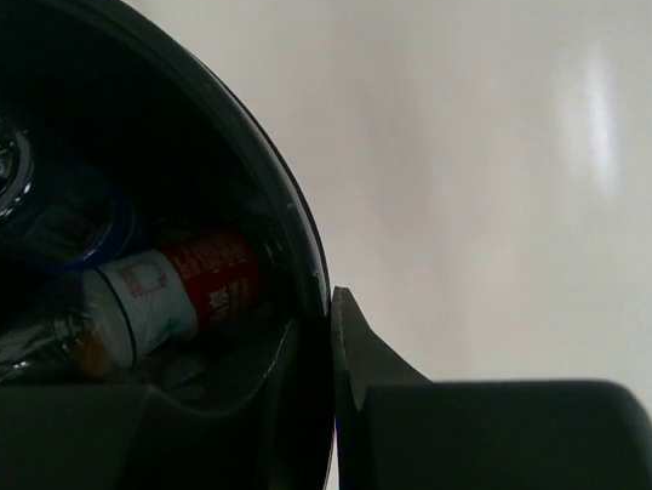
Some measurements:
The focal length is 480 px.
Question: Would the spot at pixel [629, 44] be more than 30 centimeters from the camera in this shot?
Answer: yes

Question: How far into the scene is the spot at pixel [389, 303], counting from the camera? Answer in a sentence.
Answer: That's 59.1 centimeters.

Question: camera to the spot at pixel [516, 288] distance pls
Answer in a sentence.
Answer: I'd estimate 56.4 centimeters.

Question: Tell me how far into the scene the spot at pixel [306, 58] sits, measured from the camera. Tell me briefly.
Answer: Estimated at 52.4 centimeters.

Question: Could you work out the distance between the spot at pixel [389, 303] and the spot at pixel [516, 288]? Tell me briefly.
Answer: Somewhere around 15.3 centimeters.

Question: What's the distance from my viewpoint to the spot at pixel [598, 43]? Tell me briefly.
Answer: Close to 48.4 centimeters.

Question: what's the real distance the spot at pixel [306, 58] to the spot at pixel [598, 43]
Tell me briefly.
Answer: 30.8 centimeters or so.

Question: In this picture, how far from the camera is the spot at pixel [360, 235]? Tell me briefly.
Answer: Around 57.2 centimeters.

